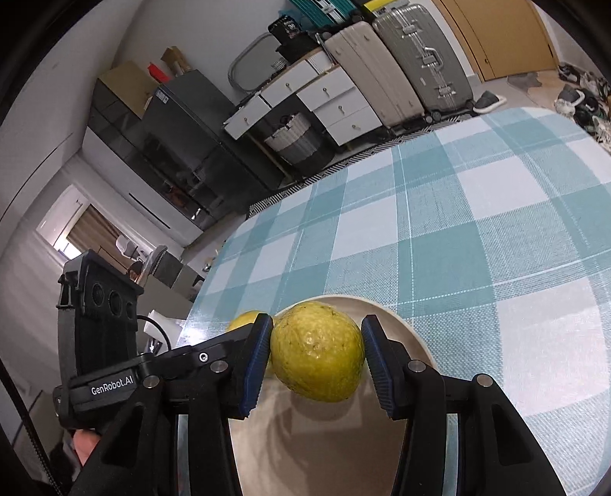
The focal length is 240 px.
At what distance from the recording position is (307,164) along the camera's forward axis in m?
1.671

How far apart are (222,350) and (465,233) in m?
0.194

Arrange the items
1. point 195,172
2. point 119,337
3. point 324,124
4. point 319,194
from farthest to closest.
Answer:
point 195,172 > point 324,124 > point 319,194 > point 119,337

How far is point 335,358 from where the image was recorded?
8.6cm

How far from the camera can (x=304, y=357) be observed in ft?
0.285

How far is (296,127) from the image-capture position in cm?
149.2

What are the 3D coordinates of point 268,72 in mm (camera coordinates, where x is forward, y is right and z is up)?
(1481, -309, 1395)

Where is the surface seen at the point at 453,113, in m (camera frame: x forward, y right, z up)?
(1.034, 0.856, 0.816)

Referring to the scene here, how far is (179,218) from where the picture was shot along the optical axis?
2.681 m

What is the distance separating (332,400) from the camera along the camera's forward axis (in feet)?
0.302

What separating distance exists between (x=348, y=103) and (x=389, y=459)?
1.569m

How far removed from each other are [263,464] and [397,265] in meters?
0.207

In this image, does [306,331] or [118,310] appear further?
[118,310]

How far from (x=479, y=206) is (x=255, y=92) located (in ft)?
5.462

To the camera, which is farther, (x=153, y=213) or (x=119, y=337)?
(x=153, y=213)

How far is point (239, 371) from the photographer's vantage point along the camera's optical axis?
70 millimetres

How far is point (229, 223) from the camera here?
236.7 centimetres

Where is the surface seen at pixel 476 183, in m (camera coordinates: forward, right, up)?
(0.177, 0.161, 0.065)

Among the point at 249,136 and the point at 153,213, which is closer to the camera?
the point at 249,136

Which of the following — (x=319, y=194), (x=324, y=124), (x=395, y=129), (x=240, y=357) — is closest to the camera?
(x=240, y=357)

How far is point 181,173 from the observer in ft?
7.014

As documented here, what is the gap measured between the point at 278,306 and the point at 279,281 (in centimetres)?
3.9

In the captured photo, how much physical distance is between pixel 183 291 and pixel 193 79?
177.3 cm
